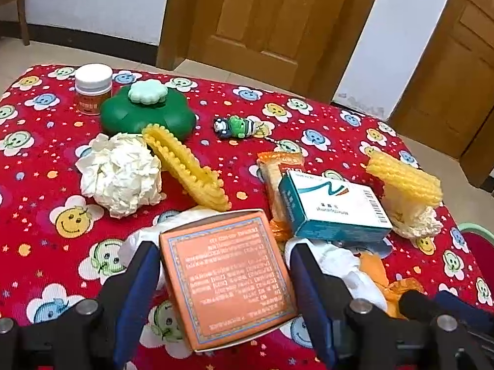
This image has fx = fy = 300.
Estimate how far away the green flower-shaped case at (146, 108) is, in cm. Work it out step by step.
True size ≈ 9.1 cm
Opposite edges: (100, 106), (192, 111)
Apparent size = sqrt((192 - 100)^2 + (111 - 106)^2) = 92 px
Distance = focal length * true size / apparent size = 300 * 9.1 / 92 = 29.7 cm
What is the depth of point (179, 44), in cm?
159.7
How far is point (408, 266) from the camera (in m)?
0.23
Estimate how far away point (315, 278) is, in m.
0.09
